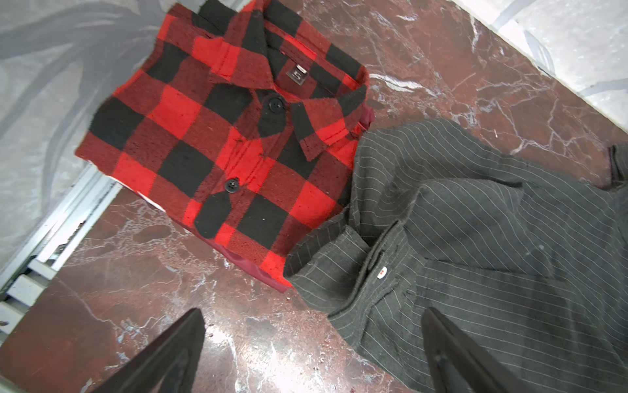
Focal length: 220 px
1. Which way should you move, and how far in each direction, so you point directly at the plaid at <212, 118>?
9.2 cm to the left, then 5.5 cm up
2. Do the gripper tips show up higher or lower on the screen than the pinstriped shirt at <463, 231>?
lower
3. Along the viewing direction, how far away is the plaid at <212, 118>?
21.0 cm
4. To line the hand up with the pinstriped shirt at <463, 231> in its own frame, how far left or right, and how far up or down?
20.1 cm to the right, then 8.1 cm down
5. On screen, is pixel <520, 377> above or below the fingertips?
below
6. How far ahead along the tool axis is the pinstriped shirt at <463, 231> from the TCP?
17.6 cm
